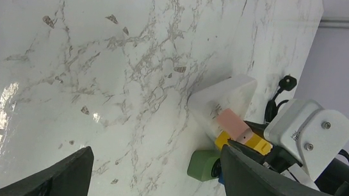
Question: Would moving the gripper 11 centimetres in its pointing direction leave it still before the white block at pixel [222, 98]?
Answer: Yes.

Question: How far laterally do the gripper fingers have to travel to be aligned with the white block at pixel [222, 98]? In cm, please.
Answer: right: 9.5

